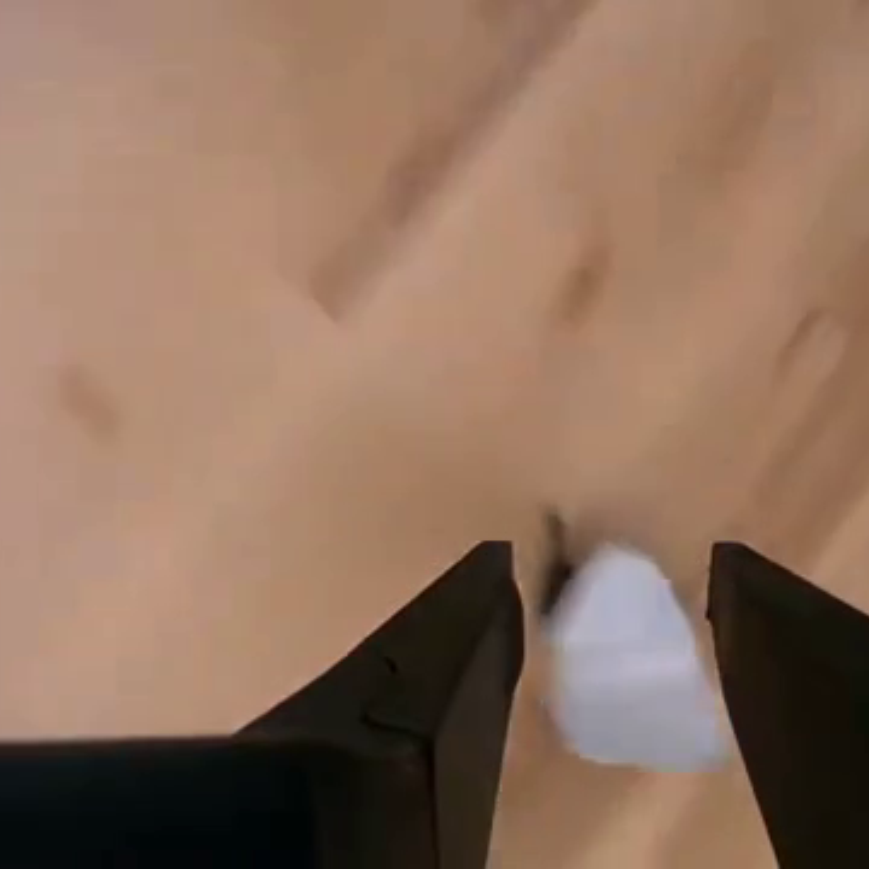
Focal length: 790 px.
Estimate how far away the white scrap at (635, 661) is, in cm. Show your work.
Physical size ≈ 6.1 cm
Opposite edges: (629, 550), (641, 764)
Size in pixels = √((641 − 629)² + (764 − 550)²) = 214 px
Distance = focal length × physical size / size in pixels = 790 × 6.1 / 214 = 22.5 cm
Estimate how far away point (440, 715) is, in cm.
6.1
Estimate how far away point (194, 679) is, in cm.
21.7
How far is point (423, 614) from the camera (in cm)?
7.9
